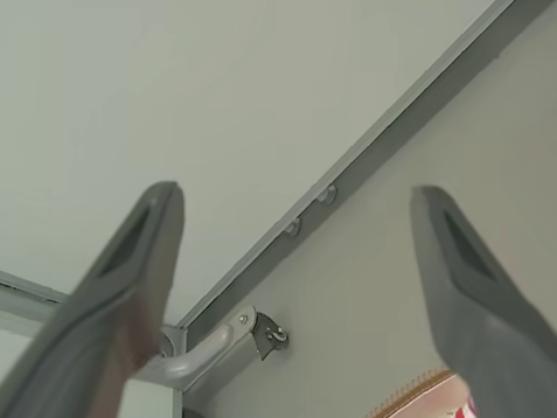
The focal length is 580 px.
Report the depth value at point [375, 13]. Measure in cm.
74 centimetres.
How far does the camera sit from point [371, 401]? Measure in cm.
77 centimetres.
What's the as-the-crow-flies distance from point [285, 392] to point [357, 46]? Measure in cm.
54 centimetres.
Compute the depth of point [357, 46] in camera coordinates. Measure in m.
0.77 metres.
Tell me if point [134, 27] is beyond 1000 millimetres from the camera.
No.
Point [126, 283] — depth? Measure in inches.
3 inches.
